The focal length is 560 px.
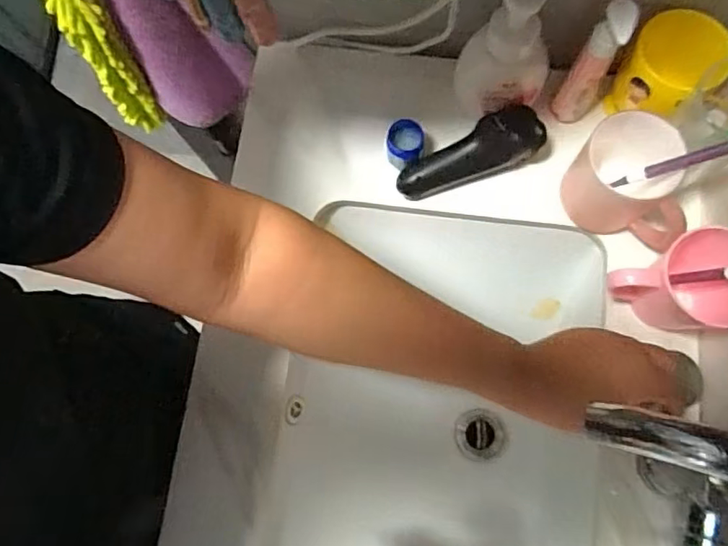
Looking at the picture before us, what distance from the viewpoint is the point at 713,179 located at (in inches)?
21.10

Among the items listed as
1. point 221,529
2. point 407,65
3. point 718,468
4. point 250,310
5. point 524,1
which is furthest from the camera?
point 407,65

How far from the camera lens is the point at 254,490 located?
1.761ft

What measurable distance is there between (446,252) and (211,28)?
33.4cm

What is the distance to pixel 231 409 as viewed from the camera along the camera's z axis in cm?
55.6

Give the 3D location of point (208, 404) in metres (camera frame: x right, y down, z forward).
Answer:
(-0.151, 0.129, 0.553)

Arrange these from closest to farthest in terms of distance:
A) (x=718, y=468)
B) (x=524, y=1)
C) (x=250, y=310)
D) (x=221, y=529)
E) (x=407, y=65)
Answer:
(x=718, y=468), (x=250, y=310), (x=524, y=1), (x=221, y=529), (x=407, y=65)

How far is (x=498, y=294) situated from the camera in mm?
663

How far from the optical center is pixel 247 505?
1.744ft

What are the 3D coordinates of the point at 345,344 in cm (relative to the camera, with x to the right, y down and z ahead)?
(-1.3, 5.1, 39.9)

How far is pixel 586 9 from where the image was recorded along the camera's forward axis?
52.4cm

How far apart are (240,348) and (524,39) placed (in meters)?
0.393

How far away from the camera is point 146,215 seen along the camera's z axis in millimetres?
286

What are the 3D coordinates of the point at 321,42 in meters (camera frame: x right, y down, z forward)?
(-0.046, -0.251, 0.615)

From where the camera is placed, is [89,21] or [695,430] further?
[89,21]

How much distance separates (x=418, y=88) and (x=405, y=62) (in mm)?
36

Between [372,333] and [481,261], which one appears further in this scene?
[481,261]

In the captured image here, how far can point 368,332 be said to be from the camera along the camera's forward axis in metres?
0.393

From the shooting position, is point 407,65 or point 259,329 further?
point 407,65

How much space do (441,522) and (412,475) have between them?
2.40 inches

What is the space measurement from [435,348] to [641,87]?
32.2 cm

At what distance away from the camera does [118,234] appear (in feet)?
0.910

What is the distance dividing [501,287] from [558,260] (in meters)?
0.074
